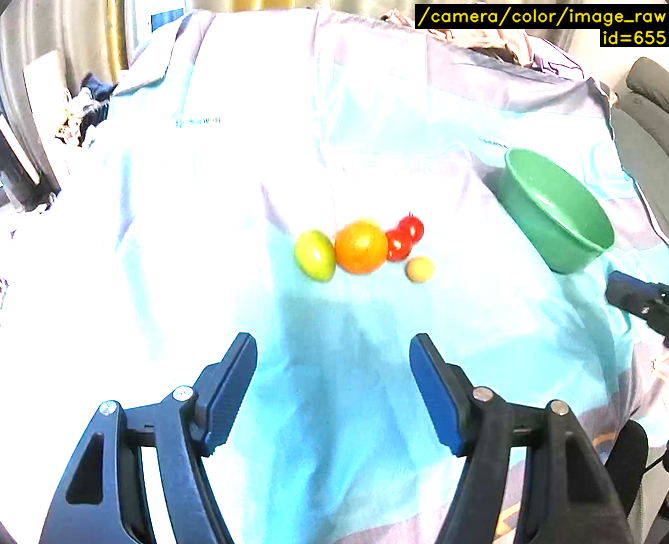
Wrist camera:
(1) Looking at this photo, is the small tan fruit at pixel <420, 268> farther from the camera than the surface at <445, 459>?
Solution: Yes
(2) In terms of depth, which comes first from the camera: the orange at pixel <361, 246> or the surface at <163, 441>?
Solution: The surface at <163, 441>
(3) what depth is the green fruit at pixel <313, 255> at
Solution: 223 mm
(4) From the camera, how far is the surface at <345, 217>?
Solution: 278 mm
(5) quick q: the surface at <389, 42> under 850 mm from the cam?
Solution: Yes
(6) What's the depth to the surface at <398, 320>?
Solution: 223 mm
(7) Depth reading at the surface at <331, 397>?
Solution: 166 mm
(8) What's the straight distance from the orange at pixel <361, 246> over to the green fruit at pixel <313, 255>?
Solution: 39 mm
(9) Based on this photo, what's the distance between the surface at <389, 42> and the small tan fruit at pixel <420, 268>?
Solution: 515 mm
